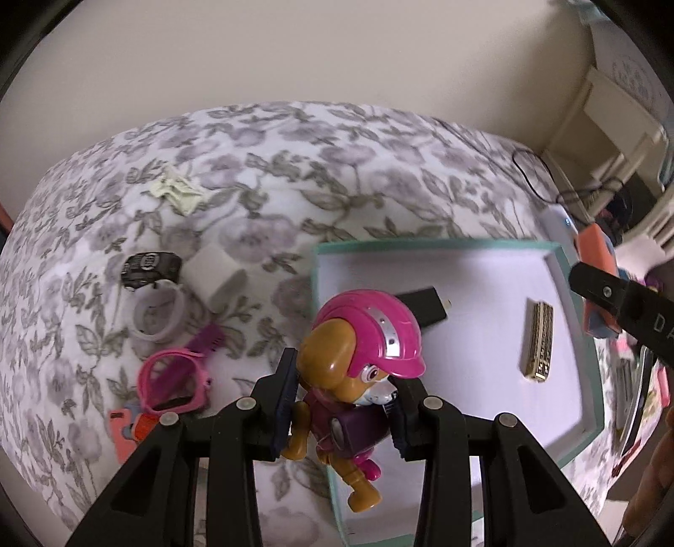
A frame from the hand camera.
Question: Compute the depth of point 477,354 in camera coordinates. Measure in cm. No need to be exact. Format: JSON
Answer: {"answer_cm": 19}

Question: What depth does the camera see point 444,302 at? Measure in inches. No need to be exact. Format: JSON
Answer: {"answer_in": 8}

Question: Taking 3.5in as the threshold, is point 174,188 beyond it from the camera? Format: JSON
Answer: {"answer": true}

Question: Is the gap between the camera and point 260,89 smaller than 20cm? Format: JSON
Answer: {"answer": false}

